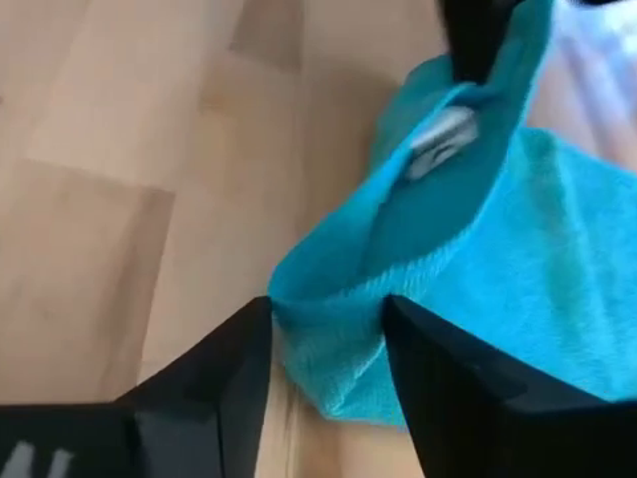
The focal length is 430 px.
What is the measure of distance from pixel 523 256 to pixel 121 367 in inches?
5.90

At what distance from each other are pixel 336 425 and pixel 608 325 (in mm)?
127

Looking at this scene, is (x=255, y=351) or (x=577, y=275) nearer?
(x=255, y=351)

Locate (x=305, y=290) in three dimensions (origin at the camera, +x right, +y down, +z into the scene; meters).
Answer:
(-0.004, 0.013, 0.113)

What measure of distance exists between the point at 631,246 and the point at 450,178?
133 mm

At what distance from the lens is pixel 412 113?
15.4 centimetres

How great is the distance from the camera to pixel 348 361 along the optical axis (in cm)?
10.6

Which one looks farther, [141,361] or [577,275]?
[577,275]

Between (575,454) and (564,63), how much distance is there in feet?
0.978

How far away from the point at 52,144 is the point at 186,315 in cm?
6.3

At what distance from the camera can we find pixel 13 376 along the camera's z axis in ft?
0.300

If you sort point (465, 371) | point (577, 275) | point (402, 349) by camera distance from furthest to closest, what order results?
point (577, 275) → point (402, 349) → point (465, 371)

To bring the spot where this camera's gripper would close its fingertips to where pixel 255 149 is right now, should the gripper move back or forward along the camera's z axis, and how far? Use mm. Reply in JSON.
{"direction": "forward", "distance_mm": 39}

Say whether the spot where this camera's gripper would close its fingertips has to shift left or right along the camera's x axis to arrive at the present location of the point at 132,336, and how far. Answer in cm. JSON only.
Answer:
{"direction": "left", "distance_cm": 5.1}

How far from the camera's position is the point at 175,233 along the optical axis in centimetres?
12.3

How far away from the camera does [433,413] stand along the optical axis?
8.0 centimetres

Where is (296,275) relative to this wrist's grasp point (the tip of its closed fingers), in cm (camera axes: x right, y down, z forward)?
(-0.9, -1.0, 0.2)

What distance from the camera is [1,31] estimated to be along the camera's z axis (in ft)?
0.421

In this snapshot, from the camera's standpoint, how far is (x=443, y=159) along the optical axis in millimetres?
142

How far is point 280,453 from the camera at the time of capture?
109mm

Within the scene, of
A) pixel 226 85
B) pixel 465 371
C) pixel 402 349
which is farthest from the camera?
pixel 226 85

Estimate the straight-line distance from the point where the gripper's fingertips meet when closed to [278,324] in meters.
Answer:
0.015

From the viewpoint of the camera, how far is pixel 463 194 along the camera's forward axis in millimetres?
128

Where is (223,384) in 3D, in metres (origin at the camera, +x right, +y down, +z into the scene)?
(-0.014, 0.021, 0.062)

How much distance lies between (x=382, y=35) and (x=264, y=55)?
0.072m

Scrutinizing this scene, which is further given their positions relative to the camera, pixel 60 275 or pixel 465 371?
pixel 60 275

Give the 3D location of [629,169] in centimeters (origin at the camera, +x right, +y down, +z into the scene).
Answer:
(17.4, -3.9, 25.2)
